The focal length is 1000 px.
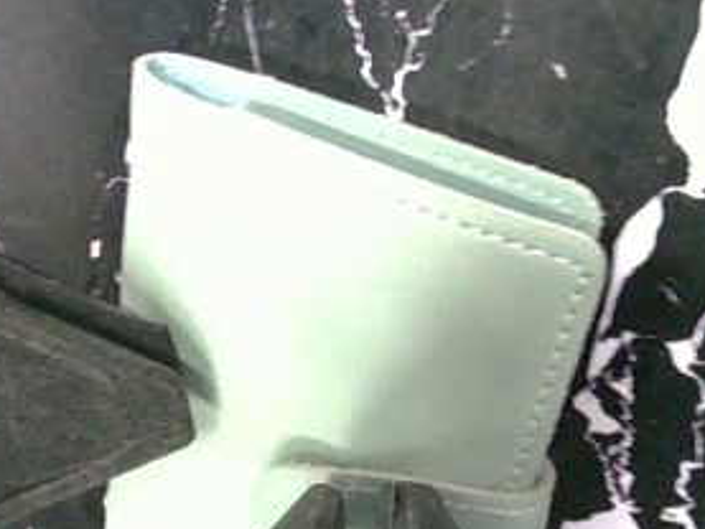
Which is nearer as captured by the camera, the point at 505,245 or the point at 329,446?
the point at 505,245

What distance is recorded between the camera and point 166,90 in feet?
0.493

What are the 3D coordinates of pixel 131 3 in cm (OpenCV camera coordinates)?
(-3.5, -4.1, 16.7)

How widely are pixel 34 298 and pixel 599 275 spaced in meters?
0.084

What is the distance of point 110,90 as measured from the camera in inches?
6.86

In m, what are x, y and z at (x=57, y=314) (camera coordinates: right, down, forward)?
(-0.045, 0.008, 0.155)

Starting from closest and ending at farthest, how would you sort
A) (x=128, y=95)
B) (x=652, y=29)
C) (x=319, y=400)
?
(x=652, y=29), (x=319, y=400), (x=128, y=95)

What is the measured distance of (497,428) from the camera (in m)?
0.139

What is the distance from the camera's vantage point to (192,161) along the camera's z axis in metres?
0.150

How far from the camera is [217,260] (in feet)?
0.502

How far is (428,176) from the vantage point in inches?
5.52

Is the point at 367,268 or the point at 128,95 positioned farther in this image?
the point at 128,95

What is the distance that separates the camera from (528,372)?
0.135m

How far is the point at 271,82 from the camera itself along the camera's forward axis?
0.156 metres

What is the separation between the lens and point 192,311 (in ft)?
0.520

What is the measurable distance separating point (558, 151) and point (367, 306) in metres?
0.034

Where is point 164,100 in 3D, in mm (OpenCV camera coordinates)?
(-27, -23, 150)

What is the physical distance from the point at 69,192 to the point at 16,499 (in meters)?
0.062

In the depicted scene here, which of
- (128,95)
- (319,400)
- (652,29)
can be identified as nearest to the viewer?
(652,29)

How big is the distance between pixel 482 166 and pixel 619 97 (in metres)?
0.021

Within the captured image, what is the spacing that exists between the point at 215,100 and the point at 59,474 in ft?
0.196

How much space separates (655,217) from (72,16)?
0.330 ft
